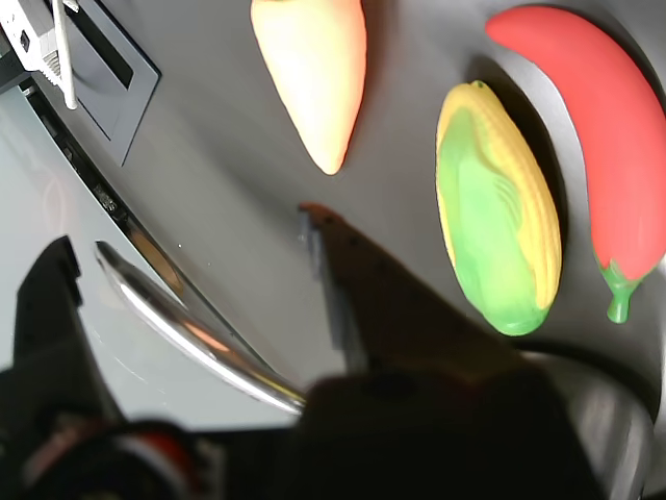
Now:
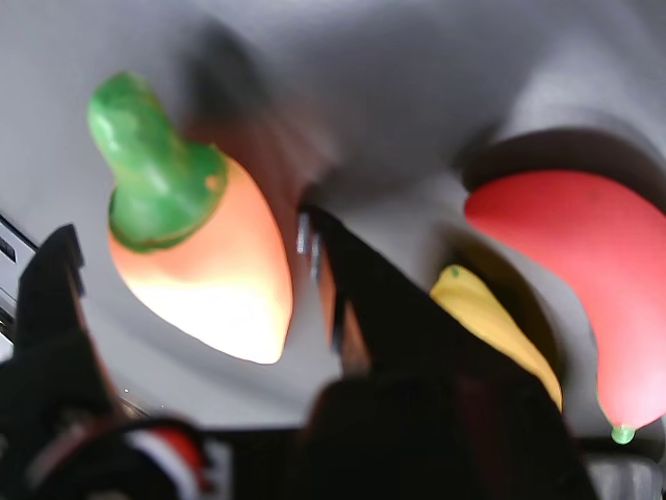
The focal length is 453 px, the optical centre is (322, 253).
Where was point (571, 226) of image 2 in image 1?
[548, 33]
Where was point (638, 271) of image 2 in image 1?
[598, 70]
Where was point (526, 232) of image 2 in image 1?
[520, 36]
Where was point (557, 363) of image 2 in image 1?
[562, 214]
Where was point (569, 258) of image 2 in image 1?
[548, 54]
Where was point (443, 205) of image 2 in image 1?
[477, 36]
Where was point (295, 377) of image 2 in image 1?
[346, 206]
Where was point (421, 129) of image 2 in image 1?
out of view
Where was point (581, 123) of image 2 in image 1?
out of view
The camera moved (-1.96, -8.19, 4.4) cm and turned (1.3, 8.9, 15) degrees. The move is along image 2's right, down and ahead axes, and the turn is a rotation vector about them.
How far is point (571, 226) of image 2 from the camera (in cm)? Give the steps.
In image 1: (548, 33)
Lens distortion: too large to triangulate
Estimated depth ~ 8.8 cm
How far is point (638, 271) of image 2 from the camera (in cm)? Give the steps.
In image 1: (598, 70)
Lens distortion: too large to triangulate
Estimated depth ~ 8.3 cm
